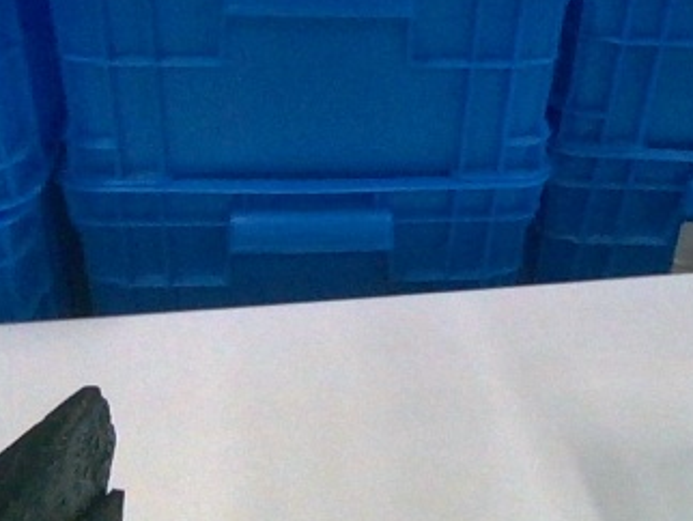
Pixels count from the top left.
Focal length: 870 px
(1) What's the depth of the blue box seen at (330, 46) in this frame? Measure in inches. Round it.
Solution: 20 in
(2) Does the blue box seen at (330, 46) appear on the left or right relative to the tool tip?
Solution: left
